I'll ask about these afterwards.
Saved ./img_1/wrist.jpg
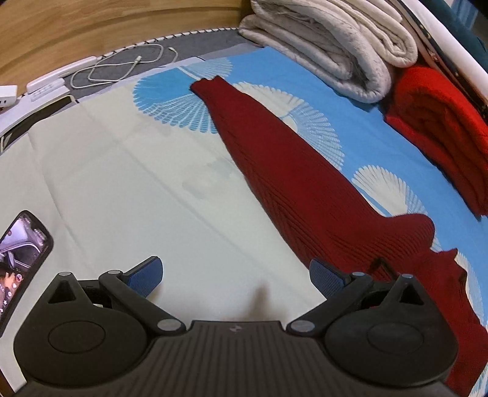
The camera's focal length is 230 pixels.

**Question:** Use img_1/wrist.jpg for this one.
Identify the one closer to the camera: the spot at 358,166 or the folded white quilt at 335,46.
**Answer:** spot at 358,166

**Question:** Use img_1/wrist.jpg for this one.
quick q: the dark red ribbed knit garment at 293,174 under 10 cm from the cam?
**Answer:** Nope

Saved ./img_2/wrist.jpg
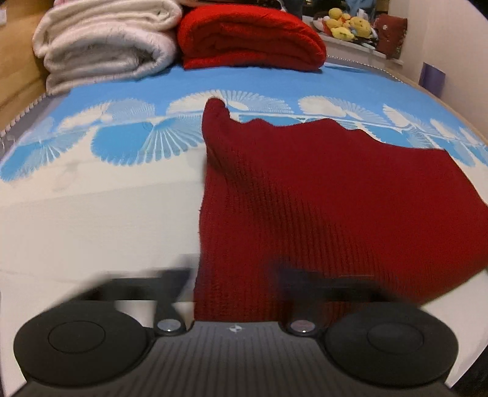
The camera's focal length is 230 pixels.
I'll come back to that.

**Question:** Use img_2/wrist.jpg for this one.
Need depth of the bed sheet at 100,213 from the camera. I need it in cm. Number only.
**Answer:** 24.7

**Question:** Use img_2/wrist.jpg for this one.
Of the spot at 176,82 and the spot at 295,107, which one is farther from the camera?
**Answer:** spot at 176,82

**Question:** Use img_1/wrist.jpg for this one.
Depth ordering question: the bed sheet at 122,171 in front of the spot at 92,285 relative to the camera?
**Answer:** Nope

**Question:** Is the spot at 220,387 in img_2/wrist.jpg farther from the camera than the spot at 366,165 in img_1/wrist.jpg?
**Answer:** Nope

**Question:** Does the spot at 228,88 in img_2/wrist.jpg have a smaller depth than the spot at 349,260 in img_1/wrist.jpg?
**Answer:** Nope

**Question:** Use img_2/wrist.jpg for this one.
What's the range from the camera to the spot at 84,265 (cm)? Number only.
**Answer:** 19.8

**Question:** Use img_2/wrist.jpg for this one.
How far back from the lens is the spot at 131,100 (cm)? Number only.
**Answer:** 50.4

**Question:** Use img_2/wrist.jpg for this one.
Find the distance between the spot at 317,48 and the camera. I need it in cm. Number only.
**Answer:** 69.6

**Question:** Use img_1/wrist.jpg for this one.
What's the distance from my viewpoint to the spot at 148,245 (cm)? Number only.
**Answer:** 22.3

